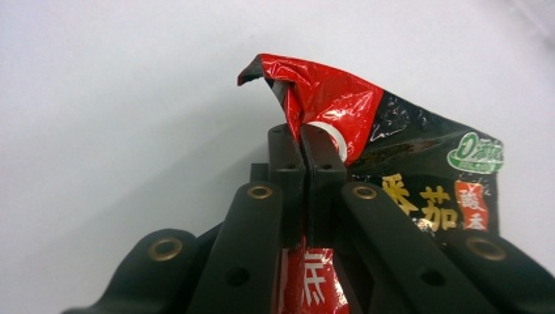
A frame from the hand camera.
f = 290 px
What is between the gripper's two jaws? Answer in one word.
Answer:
Packet
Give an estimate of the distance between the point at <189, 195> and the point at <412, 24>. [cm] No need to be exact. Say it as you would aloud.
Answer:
twenty-one centimetres
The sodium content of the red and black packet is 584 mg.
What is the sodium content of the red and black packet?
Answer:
The red and black packet's sodium content is 584 mg.
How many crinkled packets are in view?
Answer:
There is one crinkled packet.
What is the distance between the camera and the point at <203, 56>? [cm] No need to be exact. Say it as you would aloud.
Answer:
seventeen centimetres
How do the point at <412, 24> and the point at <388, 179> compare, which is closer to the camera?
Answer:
the point at <388, 179>
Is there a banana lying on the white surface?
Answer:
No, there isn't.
